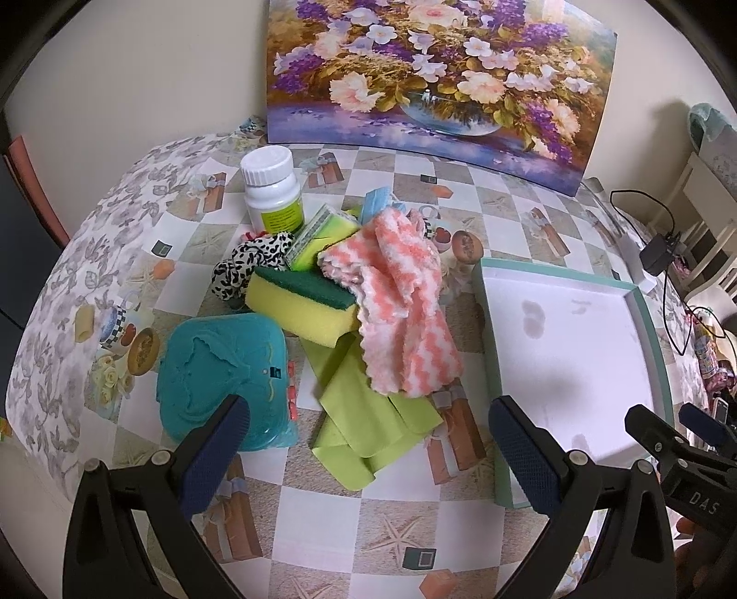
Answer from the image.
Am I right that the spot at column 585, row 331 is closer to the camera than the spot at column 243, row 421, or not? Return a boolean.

false

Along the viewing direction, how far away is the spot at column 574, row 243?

~33.7 cm

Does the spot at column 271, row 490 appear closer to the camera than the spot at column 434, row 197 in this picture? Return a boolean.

true

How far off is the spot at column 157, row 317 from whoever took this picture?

~24.4 cm

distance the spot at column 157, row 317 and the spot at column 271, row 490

~21.2 cm

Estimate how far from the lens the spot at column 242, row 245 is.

~22.8 cm

